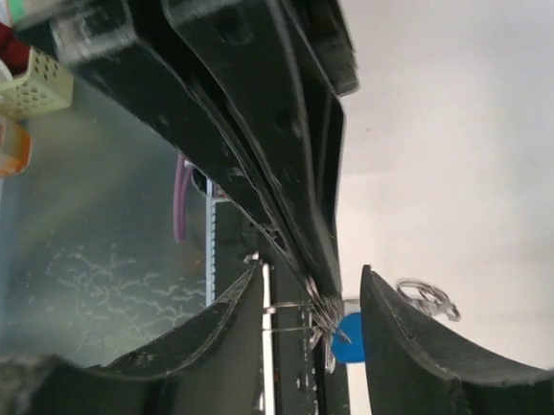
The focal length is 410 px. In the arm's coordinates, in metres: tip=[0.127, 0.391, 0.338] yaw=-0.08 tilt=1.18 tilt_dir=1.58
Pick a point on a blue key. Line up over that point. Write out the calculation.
Blue key: pixel (349, 348)
Going straight down, the gripper lands at: (316, 280)
Error right in the image ≈ 0.010 m
Error up in the image ≈ -0.024 m
Image right, in the arm's axes = (cos(yaw), sin(yaw)) = (cos(-0.08), sin(-0.08)) = (0.997, -0.080)
Image up, in the arm's axes = (-sin(yaw), cos(yaw)) = (0.080, 0.997)
Move = error right × image right + error up × image up = 0.010 × (0.997, -0.080) + (-0.024) × (0.080, 0.997) = (0.008, -0.025) m
New position = tip + move = (0.127, 0.391) + (0.008, -0.025) = (0.135, 0.366) m
Length of the move = √(0.008² + (-0.025)²) = 0.026 m
Lined up before the move (within 0.02 m)? 0.026 ≥ 0.02, so no
